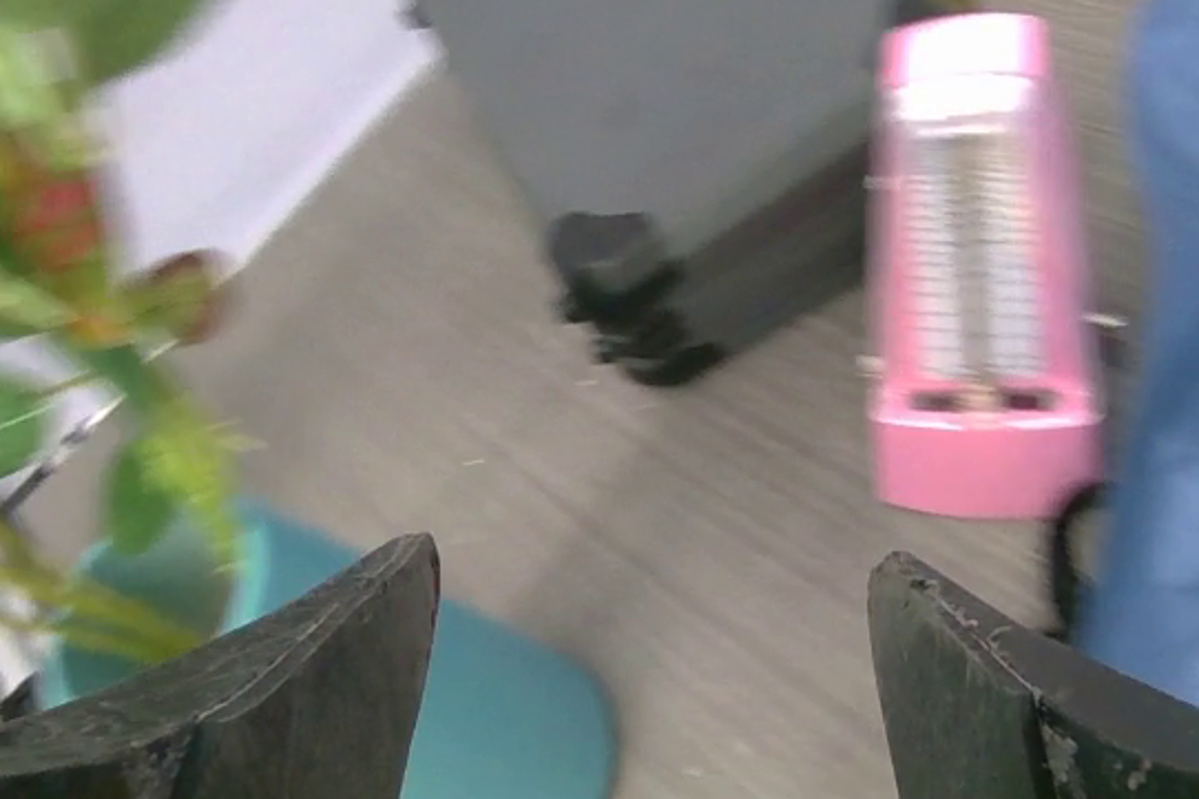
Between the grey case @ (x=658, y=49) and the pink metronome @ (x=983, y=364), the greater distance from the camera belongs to the grey case.
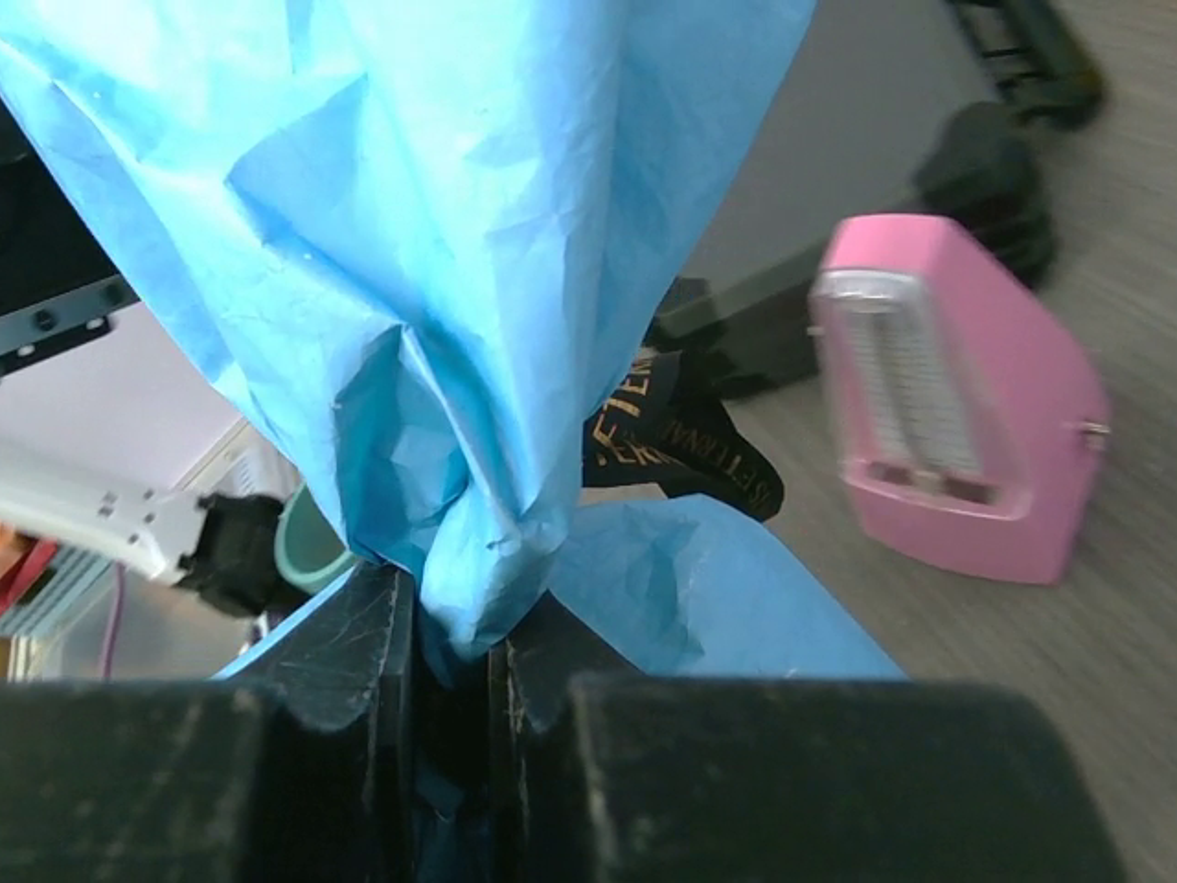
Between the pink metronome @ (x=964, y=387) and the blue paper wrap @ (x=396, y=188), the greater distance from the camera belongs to the pink metronome.
